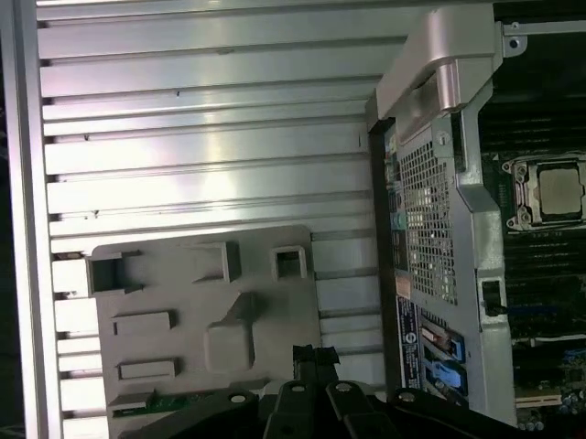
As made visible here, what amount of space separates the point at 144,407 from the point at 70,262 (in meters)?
0.160

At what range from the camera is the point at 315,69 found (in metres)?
0.369

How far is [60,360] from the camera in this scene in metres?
0.359

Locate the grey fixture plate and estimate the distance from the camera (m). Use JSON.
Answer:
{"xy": [182, 274], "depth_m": 0.356}

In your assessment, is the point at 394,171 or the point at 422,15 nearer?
the point at 394,171

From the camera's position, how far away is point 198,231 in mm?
364

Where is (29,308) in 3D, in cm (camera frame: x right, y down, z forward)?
(-26.3, 8.5, 35.7)

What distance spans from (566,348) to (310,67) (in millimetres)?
372

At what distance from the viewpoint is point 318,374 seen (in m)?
0.134

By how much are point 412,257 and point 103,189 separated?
0.303 metres

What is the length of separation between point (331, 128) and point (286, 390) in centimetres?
30.0

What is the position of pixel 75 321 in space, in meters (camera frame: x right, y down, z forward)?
(-0.218, 0.098, 0.360)

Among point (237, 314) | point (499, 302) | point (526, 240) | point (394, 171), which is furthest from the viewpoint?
point (526, 240)

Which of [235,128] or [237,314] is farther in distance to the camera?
[235,128]

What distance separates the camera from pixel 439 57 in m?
0.206

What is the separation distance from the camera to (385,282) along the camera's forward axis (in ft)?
1.147

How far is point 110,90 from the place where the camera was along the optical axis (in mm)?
365

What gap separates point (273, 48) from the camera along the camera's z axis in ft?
1.208
